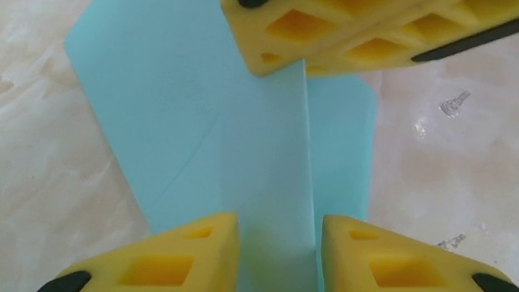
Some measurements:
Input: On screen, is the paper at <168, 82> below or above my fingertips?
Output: above
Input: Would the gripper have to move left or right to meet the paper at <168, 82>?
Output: left
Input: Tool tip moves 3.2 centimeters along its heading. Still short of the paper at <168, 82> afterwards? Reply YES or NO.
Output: YES
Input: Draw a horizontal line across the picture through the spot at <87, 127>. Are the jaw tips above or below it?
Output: below
